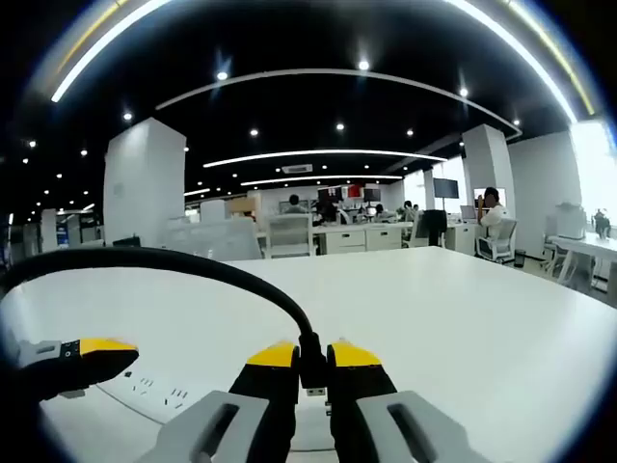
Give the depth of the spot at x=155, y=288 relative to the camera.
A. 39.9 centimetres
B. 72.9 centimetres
A
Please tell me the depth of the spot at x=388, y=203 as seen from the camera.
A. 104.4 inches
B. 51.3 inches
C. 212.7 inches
C
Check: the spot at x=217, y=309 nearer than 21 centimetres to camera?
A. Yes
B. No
B
